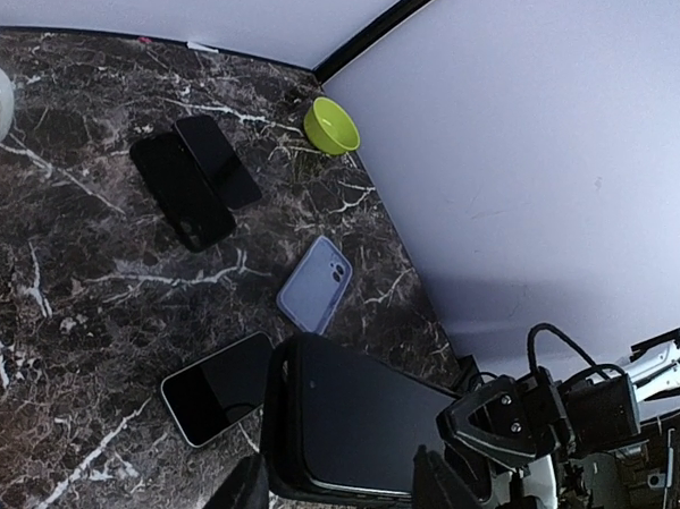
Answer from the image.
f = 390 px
Input: How much left-right adjustment before the fingers are lined up with the light blue case seen at 310,297?
Output: left: 3.4 cm
Input: Is the black phone case seen at 196,213 inside 48 cm of the manipulator's finger tips? Write 1 for yes and 0 for no.
Output: 1
Input: the depth at the light blue case seen at 310,297?
Output: 50.7 cm
